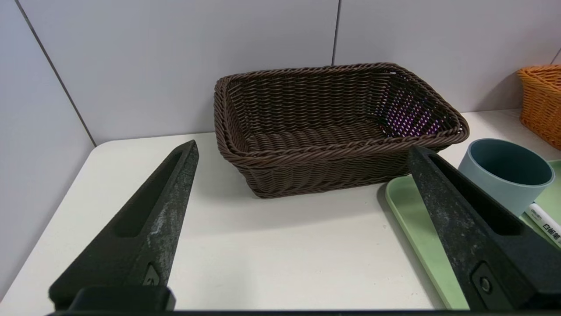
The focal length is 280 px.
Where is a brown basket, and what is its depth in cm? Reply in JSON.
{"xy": [318, 126], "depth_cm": 48.0}
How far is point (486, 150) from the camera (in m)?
0.299
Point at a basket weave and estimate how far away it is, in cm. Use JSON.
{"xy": [532, 73], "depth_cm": 46.0}
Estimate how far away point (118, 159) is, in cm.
44.2
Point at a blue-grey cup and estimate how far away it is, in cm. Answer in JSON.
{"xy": [501, 166], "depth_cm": 30.2}
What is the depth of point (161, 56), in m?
0.398
